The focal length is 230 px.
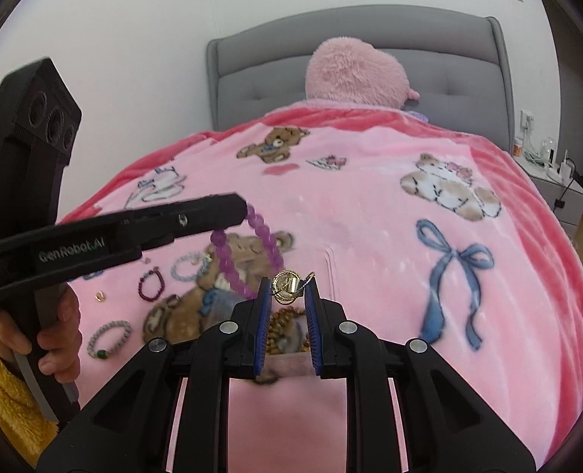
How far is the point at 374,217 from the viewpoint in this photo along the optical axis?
33.1cm

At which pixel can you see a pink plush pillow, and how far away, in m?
[352, 75], 0.674 m

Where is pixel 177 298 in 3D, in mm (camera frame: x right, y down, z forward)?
(-145, 80, 266)

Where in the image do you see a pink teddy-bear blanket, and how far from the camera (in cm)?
(363, 223), 32.7 cm

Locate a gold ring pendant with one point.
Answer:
(286, 285)

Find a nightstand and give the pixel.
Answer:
(557, 177)

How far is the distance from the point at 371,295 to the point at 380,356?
179 mm

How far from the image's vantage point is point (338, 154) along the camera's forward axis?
1.880 ft

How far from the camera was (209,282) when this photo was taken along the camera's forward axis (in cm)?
28.6

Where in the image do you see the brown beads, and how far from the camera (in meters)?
(284, 321), 0.220 meters

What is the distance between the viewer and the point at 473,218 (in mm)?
293

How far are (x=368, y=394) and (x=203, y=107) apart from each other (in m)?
1.434

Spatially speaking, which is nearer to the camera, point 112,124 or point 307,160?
point 307,160

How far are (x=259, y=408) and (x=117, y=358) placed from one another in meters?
0.183

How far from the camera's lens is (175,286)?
0.287 meters

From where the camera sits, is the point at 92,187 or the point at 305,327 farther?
the point at 92,187

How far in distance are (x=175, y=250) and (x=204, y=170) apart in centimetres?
32.4

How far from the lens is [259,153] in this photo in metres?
0.627

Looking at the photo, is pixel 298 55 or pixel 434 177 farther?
pixel 298 55

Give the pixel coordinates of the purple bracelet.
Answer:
[246,249]

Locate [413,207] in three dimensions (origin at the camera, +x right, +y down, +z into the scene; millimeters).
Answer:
(194, -45, 333)

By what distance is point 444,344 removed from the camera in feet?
0.539

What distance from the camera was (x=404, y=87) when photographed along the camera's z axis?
0.658m
